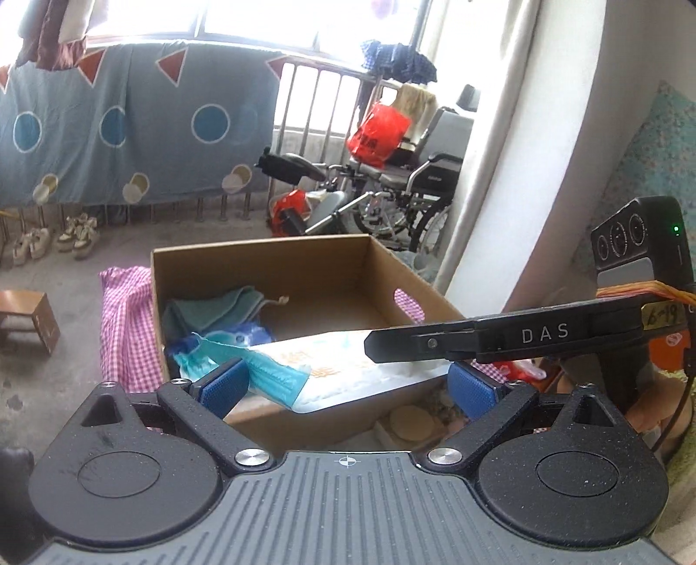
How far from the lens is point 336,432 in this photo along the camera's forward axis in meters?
0.314

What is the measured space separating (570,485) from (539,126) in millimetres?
1175

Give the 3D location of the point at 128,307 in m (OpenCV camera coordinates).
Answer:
(-0.324, 0.029, 0.401)

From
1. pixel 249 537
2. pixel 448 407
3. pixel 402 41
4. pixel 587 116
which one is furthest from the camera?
pixel 402 41

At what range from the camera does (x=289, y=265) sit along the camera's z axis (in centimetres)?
50.9

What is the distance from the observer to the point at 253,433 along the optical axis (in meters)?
0.239

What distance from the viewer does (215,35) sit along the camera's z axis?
4.201ft

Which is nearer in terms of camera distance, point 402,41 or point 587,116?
point 587,116

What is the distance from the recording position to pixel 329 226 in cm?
126.7

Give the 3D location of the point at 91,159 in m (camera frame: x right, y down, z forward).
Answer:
(-1.300, -0.645, 1.166)

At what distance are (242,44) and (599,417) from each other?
1945 mm

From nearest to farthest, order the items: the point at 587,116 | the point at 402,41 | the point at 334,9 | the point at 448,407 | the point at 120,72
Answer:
the point at 448,407, the point at 587,116, the point at 120,72, the point at 334,9, the point at 402,41

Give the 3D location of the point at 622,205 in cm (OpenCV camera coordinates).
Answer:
(121.5, -36.6, 104.4)

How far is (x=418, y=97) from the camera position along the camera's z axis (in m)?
1.906

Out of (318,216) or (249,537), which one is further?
(318,216)

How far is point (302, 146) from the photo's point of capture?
5.960ft

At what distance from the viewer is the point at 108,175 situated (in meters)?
1.271

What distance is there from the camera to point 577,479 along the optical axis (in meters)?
0.045

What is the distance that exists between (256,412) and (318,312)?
1.015 feet

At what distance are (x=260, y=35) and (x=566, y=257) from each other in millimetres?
1972

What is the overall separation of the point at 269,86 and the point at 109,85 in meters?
0.855

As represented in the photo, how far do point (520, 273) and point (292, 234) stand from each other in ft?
2.786

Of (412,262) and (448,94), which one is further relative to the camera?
(448,94)
